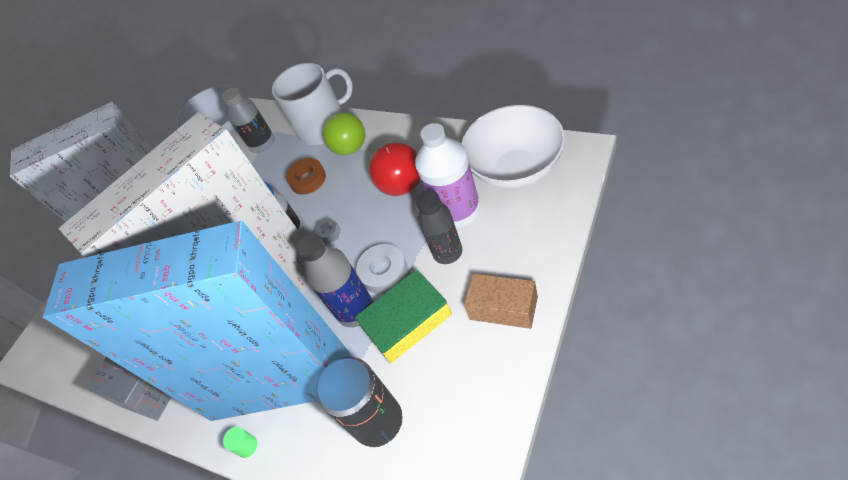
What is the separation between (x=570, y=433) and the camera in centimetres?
148.2

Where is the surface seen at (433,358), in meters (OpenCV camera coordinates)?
(0.012, 0.150, 0.771)

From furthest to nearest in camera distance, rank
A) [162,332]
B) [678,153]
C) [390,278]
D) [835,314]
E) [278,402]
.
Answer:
1. [678,153]
2. [835,314]
3. [390,278]
4. [278,402]
5. [162,332]

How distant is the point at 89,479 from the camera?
1.724m

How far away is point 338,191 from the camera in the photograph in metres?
0.970

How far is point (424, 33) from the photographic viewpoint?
2.508 meters

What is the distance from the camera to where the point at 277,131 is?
109.2 centimetres

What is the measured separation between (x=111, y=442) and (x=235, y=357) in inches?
55.24

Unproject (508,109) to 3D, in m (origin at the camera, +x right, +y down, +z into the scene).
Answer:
(0.127, -0.196, 0.915)

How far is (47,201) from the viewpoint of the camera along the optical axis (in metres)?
0.916

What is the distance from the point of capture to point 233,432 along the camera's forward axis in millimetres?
742

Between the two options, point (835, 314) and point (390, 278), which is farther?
point (835, 314)

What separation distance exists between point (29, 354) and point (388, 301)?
0.588 meters

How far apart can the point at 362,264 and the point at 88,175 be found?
0.440m

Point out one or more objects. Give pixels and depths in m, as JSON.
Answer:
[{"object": "box", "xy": [501, 300], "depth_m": 0.746}]

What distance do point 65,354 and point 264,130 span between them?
18.36 inches

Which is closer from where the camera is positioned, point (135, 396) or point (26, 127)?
point (135, 396)

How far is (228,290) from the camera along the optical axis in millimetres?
549
